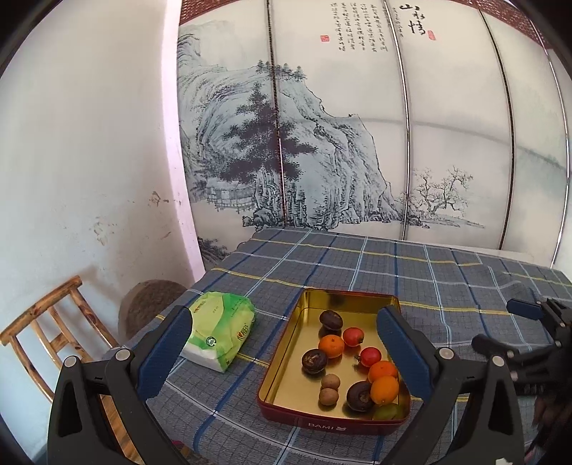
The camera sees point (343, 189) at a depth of 31in.
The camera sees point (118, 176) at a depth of 27in.
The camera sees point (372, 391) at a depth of 8in.
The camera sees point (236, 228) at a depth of 39in.
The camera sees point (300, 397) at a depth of 9in.
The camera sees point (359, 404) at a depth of 8in.
